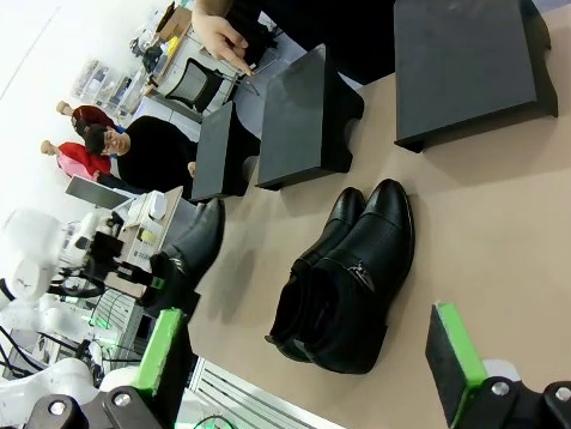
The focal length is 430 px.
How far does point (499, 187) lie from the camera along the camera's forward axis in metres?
0.480

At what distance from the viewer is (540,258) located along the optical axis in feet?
1.316

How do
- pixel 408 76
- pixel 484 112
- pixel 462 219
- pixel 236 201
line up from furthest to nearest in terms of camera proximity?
pixel 236 201
pixel 408 76
pixel 462 219
pixel 484 112

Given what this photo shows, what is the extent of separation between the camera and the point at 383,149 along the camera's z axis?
2.294 feet

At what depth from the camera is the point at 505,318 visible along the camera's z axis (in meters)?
0.409

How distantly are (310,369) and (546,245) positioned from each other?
1.252 ft

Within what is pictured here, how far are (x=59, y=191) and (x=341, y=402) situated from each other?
538.8cm

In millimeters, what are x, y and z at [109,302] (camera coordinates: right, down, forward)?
(-1113, 561, 2551)

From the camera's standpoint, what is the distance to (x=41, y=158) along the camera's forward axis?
4.863 m

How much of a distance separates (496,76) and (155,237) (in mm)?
2011

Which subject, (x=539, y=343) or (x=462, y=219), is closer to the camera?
(x=539, y=343)

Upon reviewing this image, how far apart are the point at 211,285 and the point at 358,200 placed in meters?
0.511

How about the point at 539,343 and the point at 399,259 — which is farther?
the point at 399,259

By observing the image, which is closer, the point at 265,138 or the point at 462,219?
the point at 462,219

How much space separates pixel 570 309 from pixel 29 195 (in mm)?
5572

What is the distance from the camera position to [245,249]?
37.41 inches

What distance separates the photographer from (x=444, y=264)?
19.96 inches

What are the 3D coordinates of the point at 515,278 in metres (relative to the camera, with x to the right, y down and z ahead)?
(0.247, 0.071, 0.417)

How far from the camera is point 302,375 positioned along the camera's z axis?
631 millimetres

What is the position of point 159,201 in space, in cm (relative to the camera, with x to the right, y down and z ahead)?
(-69.2, -6.7, 231.6)

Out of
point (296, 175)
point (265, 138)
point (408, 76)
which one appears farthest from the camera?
point (265, 138)

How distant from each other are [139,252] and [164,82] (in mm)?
2810

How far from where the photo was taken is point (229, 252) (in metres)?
1.022
